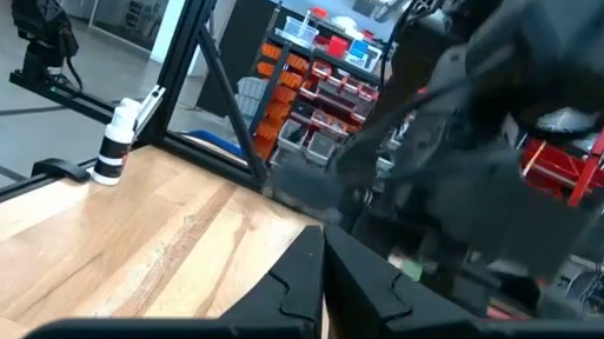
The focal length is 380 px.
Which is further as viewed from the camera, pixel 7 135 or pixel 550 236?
pixel 7 135

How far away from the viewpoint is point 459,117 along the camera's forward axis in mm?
200

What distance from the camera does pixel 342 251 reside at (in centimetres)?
8.6

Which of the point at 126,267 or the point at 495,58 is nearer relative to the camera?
the point at 495,58

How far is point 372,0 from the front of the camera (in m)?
4.338

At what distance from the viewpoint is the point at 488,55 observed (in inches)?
6.94

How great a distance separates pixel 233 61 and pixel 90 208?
3.383 metres

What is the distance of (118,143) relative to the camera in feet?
1.530

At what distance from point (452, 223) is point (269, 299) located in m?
0.140

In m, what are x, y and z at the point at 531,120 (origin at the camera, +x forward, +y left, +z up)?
(0.179, -0.105, 0.022)

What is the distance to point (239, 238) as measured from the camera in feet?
1.673

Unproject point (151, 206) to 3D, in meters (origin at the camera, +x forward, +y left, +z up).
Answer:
(0.483, 0.194, -0.048)

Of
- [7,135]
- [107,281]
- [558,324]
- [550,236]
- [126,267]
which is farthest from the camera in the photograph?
[7,135]

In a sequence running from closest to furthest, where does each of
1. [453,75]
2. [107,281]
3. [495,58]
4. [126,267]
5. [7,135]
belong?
1. [495,58]
2. [453,75]
3. [107,281]
4. [126,267]
5. [7,135]

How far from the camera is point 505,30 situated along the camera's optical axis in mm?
164

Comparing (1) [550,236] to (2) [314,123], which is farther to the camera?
(2) [314,123]

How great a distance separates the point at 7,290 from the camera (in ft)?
0.891

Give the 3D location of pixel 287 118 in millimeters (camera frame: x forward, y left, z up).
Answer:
(2490, 95, 332)

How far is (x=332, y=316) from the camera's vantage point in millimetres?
90

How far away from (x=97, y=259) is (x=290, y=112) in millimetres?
2177

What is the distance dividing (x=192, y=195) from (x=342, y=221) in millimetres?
423

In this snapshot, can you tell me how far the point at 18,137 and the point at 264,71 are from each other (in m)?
1.582

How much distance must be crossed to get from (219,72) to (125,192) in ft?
0.899
